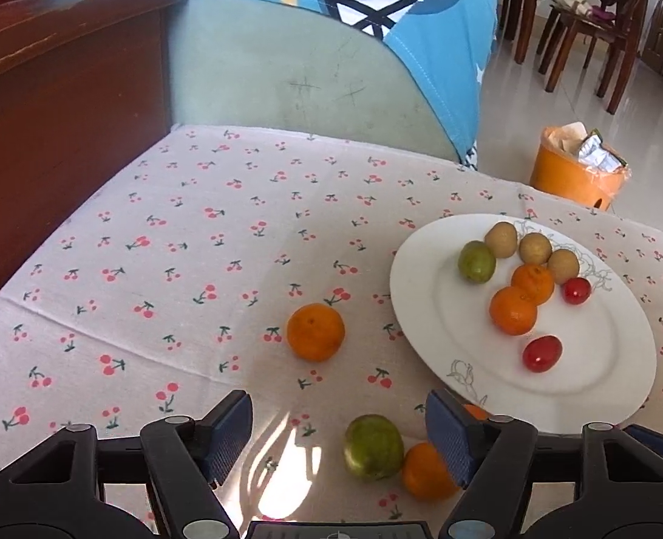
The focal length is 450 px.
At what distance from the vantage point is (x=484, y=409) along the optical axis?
22.3 cm

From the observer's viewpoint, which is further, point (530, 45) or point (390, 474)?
point (530, 45)

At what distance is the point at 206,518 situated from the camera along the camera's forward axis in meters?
0.063

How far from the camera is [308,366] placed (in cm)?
25.5

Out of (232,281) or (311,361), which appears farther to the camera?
(232,281)

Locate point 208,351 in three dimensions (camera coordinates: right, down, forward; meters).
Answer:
(-0.071, 0.047, 0.253)

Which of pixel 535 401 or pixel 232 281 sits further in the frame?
pixel 232 281

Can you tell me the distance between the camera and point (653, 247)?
1.277 feet

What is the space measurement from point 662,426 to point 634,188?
138.2 centimetres

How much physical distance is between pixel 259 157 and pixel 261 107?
0.064 metres

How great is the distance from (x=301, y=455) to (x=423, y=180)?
0.290m

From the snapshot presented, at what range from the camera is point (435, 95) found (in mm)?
391

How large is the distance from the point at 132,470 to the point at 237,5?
1.392 feet

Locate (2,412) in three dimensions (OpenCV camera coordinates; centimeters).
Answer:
(-18.9, 7.9, 19.9)

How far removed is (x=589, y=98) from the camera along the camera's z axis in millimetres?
1972

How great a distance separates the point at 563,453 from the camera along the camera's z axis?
0.082 meters

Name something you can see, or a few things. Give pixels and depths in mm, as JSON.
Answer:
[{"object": "lone orange", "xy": [314, 330], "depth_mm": 248}, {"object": "white plate", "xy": [607, 391], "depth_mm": 242}]

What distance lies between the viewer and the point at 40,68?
256mm
